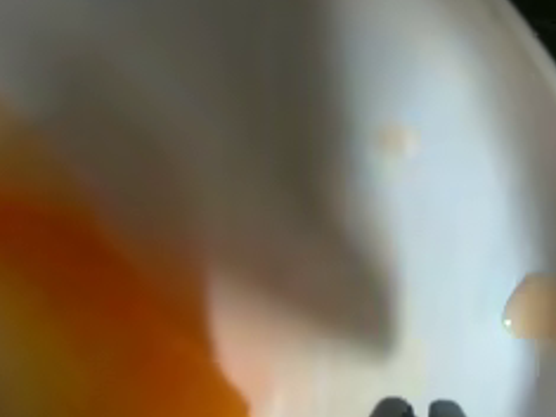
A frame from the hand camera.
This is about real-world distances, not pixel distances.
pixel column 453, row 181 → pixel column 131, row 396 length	2.0in
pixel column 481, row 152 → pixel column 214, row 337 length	2.1in
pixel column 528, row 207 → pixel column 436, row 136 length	0.6in
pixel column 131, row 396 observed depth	4.3in
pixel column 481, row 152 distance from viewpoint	3.9in
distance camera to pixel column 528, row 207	3.9in
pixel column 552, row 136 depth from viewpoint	3.7in
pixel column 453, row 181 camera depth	4.0in
